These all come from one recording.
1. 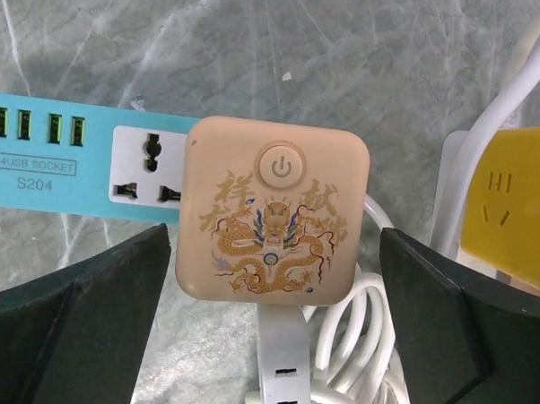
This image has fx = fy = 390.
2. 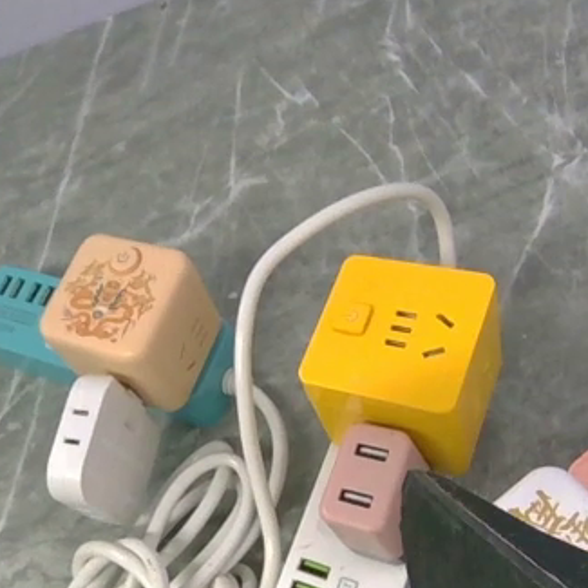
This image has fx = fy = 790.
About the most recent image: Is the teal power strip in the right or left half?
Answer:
Left.
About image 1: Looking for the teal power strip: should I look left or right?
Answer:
Left.
